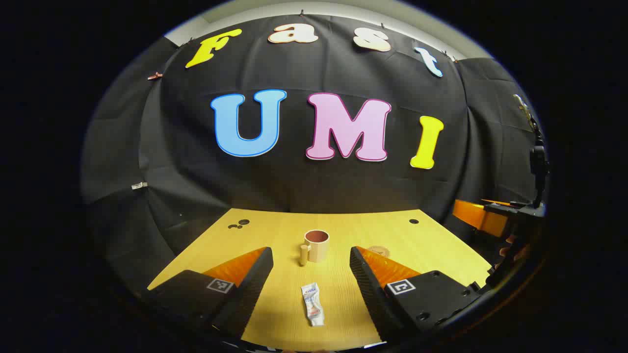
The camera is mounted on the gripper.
How far off is the yellow wooden desk seen at column 431, row 245 from whoever took this picture?
45.0 cm
Find out if the beige cup seen at column 316, row 245 is farther than 70 cm from the camera
True or false?
False
Distance of the spot at column 359, row 119 from the lens?
56.4 cm
Which is further off, the spot at column 425, row 226 or the spot at column 262, row 274?
The spot at column 425, row 226
